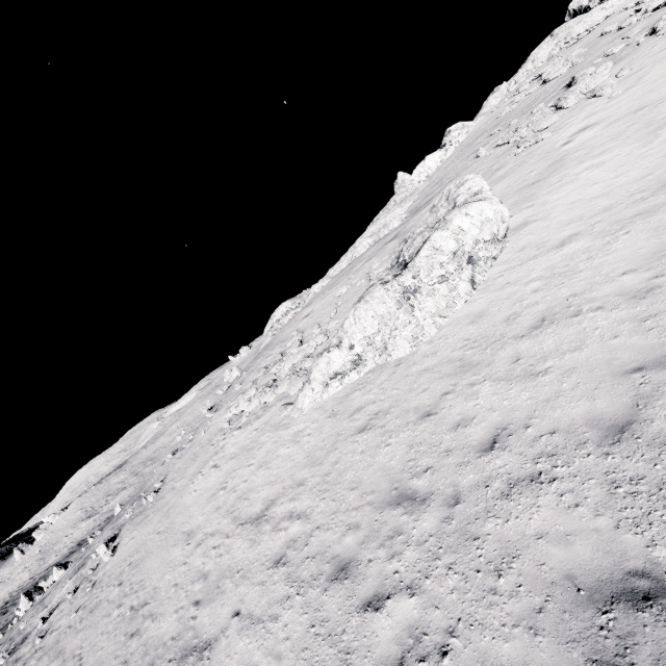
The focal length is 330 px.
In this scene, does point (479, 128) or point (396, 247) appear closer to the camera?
point (396, 247)

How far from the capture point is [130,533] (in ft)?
53.9

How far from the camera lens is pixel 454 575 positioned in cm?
545

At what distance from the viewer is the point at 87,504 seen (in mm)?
71438

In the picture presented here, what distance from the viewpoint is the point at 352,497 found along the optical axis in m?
8.41

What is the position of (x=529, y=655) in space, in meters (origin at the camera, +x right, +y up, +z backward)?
(2.44, -4.01, -4.14)

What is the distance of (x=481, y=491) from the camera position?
6348 millimetres

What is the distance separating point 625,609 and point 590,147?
730 inches

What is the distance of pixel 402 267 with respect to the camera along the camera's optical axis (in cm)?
1416

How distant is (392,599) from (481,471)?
283 cm

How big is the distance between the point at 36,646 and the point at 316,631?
15.9m

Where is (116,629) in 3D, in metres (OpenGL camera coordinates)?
(-6.89, -9.40, -10.58)

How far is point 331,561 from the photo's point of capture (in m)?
7.27

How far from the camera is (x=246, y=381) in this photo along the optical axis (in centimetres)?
2256

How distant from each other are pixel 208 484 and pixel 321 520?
8035 millimetres

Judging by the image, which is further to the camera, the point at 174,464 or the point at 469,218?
the point at 174,464

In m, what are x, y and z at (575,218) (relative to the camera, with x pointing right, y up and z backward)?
(8.89, 4.21, -12.18)

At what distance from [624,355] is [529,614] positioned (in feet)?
17.1

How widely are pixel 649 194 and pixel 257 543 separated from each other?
52.9 ft

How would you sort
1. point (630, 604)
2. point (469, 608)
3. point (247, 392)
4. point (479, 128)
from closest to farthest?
point (630, 604) < point (469, 608) < point (247, 392) < point (479, 128)

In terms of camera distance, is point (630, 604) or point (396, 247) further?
point (396, 247)

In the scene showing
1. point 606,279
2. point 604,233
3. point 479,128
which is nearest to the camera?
point 606,279

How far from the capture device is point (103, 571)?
15078 millimetres
